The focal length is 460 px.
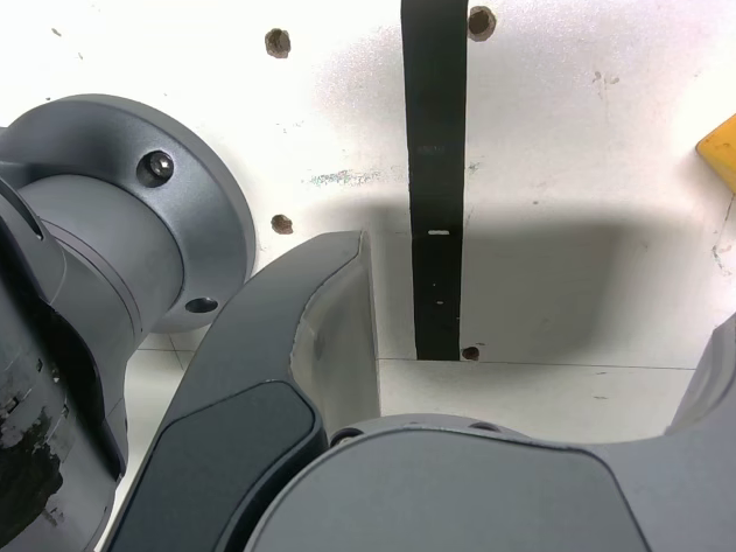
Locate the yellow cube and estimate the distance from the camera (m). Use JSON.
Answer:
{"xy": [724, 149], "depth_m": 0.140}

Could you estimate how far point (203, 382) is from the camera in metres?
0.077

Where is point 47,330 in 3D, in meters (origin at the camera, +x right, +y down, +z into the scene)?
(-0.083, 0.014, 0.115)

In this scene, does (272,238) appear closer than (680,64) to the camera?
No

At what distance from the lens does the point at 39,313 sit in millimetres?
112

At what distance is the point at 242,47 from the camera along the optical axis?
14.9cm

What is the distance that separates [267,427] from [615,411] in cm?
20.9

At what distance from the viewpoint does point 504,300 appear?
0.193 m

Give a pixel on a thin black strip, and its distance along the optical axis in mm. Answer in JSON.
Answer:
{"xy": [435, 170], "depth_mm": 165}

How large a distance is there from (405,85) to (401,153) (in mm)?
23

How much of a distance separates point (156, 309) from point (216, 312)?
0.111ft

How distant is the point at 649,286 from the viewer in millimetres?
180

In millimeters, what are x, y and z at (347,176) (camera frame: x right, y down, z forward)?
(-8, -37, 170)

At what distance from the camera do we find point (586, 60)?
139 millimetres

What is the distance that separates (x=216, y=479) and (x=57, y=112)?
15.2 centimetres

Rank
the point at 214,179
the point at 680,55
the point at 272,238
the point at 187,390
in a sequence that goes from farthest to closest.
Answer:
the point at 272,238
the point at 214,179
the point at 680,55
the point at 187,390

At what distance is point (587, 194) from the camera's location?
0.534 feet

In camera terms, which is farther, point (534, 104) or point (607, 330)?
point (607, 330)

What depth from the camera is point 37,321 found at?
4.43 inches
